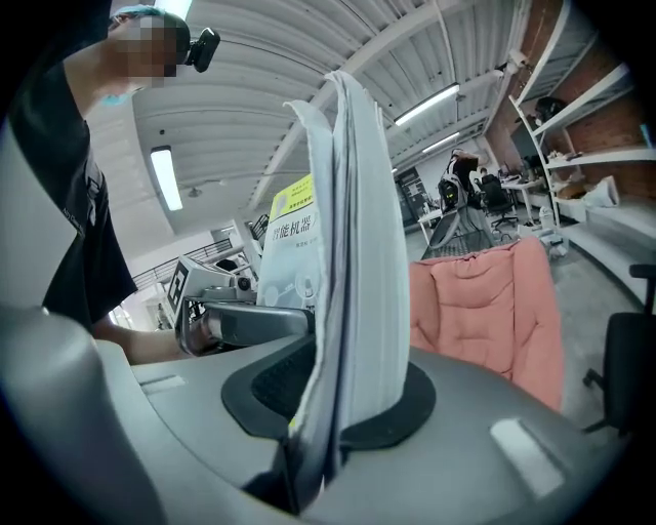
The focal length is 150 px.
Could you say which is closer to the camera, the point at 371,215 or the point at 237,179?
the point at 371,215

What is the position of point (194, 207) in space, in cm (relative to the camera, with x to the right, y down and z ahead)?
(-265.9, -101.6, 240.0)

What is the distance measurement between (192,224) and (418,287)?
13.780 feet

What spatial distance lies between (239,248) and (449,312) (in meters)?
3.792

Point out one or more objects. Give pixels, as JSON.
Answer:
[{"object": "seat", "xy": [492, 309]}]

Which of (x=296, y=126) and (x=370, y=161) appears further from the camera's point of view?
(x=296, y=126)

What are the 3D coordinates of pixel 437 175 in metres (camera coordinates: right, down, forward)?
(3.853, -2.991, 4.517)

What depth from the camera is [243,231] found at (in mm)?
3544

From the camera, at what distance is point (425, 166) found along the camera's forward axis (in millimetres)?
4612

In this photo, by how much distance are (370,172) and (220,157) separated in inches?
105.32

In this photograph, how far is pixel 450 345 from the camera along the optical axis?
537 mm

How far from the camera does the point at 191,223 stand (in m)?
2.764

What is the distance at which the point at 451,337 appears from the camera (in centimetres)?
54.8

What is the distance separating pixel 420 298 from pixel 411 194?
5690mm

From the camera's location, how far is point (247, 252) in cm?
347.6

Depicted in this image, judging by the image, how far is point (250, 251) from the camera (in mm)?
3532

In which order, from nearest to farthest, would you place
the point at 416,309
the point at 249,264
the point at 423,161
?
1. the point at 416,309
2. the point at 249,264
3. the point at 423,161

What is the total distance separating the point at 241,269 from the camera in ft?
10.149
